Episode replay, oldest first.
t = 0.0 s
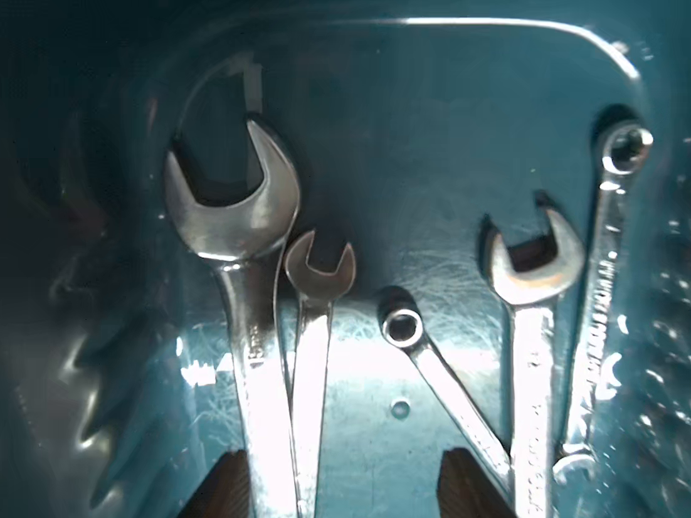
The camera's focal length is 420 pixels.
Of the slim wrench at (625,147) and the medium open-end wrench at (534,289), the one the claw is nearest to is the medium open-end wrench.
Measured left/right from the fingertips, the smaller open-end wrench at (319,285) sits 0.7 cm to the left.
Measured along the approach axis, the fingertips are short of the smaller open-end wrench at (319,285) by 3.5 cm.
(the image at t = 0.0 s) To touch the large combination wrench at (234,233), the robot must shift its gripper 2.9 cm to the left, 3.8 cm up and 3.6 cm forward.
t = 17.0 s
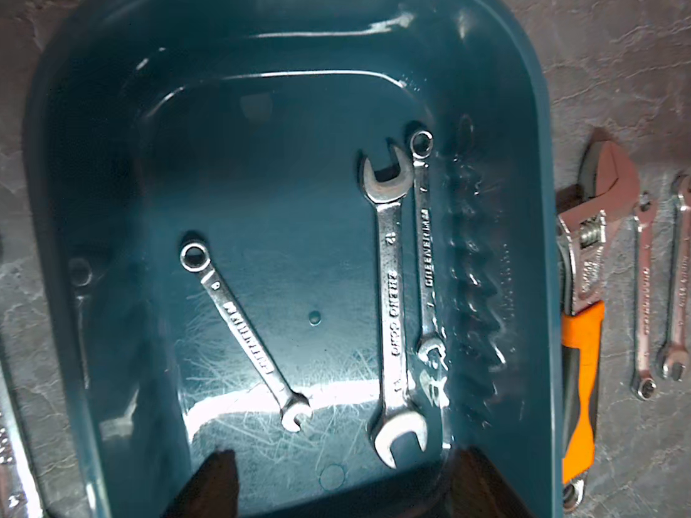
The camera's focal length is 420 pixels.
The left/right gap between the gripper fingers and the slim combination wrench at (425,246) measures 4.0 cm to the right.
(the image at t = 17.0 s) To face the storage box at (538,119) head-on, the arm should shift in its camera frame up.
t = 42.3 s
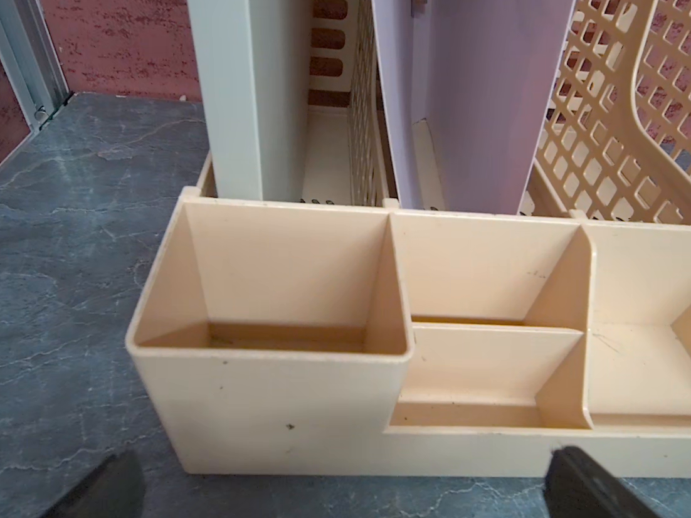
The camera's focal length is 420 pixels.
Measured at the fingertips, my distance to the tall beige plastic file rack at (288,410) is 5.1 cm.
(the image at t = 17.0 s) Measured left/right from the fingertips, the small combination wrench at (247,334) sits 4.4 cm to the left.
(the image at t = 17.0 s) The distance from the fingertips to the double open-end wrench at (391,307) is 11.6 cm.
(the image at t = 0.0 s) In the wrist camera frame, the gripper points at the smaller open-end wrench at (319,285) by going up.
